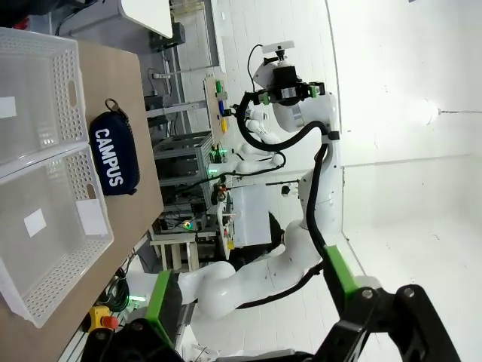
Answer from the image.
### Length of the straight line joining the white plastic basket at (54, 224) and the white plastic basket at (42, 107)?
22.8cm.

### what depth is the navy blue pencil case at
60.2cm.

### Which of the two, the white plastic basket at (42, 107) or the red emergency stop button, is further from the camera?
The red emergency stop button.

